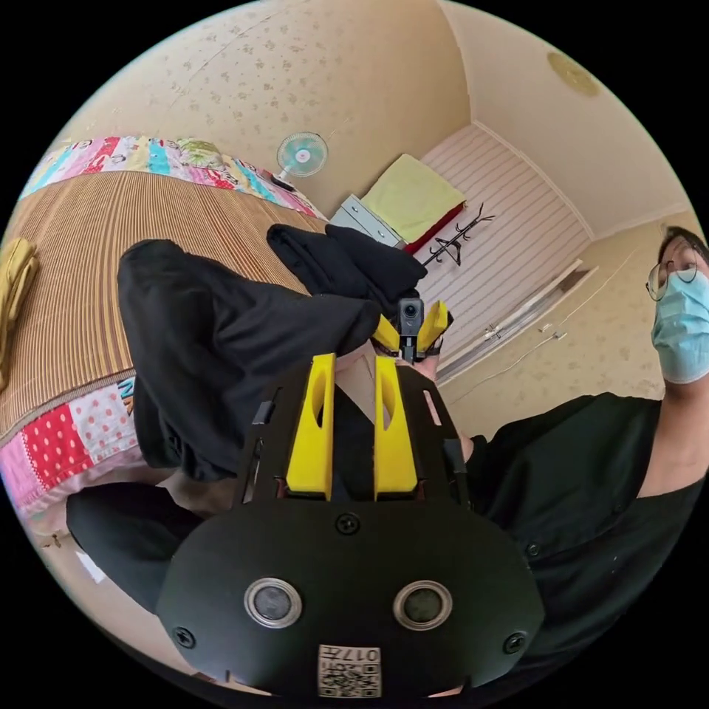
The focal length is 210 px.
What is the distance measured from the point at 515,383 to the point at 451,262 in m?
1.933

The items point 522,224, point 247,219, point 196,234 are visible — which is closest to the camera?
point 196,234

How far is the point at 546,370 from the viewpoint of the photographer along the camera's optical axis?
0.913 meters

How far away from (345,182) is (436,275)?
1.642 metres

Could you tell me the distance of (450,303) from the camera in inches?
99.35

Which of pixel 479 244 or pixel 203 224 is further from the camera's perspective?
pixel 479 244

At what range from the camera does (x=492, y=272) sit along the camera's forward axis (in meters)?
2.203

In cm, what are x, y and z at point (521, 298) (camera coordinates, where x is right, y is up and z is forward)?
(211.3, 83.4, 214.2)

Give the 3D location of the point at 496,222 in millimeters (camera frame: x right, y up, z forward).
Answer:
(1780, 1803, 1976)

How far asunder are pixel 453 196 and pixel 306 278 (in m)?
2.415

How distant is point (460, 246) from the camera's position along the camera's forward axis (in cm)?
222.3

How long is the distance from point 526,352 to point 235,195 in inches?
79.63

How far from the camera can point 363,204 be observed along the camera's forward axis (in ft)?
7.062

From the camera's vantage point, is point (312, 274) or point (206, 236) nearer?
point (206, 236)

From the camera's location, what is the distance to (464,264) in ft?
7.605

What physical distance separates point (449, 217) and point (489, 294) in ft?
3.605

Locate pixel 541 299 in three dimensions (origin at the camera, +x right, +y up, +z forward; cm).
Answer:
(181.5, 62.4, 153.7)

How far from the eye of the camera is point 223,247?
17.65 inches

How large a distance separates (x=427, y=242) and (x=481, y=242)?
2.353ft

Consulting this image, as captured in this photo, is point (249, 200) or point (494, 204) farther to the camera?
point (494, 204)

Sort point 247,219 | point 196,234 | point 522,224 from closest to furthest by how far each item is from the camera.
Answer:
1. point 196,234
2. point 247,219
3. point 522,224

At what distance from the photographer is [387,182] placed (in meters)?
2.036

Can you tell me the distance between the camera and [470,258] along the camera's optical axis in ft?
7.430
